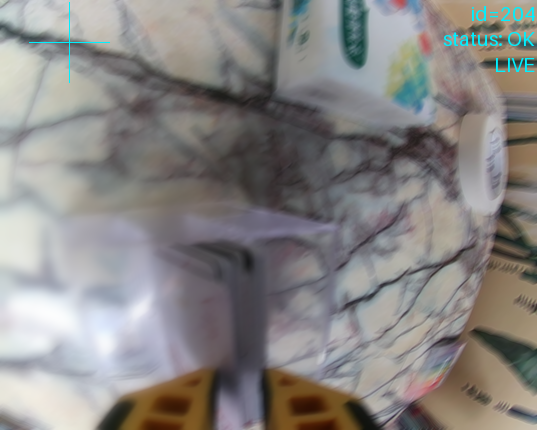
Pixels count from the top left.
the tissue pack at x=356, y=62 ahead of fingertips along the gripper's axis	6 cm.
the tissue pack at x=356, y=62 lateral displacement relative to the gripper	Right: 5 cm.
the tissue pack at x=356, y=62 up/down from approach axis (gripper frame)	Up: 10 cm.
